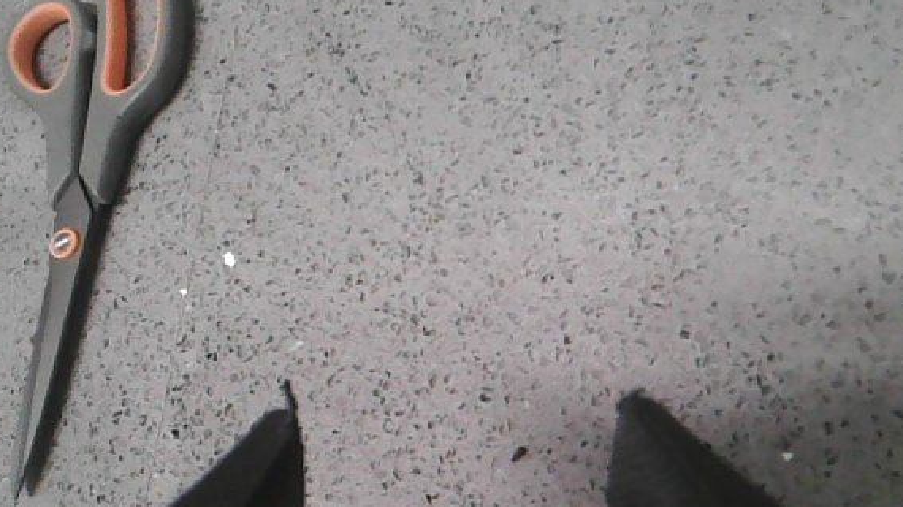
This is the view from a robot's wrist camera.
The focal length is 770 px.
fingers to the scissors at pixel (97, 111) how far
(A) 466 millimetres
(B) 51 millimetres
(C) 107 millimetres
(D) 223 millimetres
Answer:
D
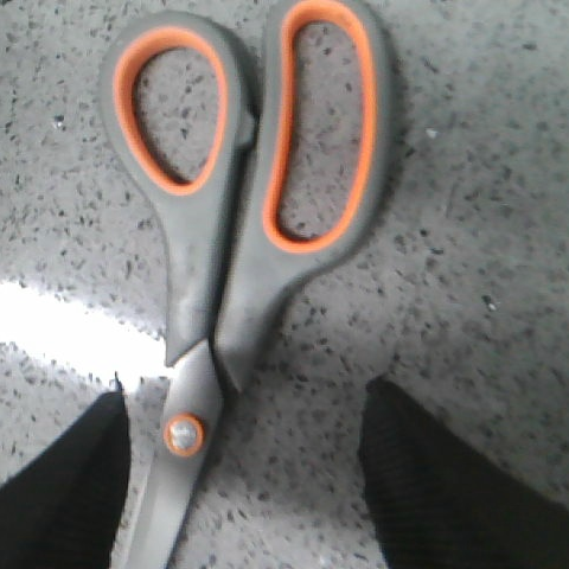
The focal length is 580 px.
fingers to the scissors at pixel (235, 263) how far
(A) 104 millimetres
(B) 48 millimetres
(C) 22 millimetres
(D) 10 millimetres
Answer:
B
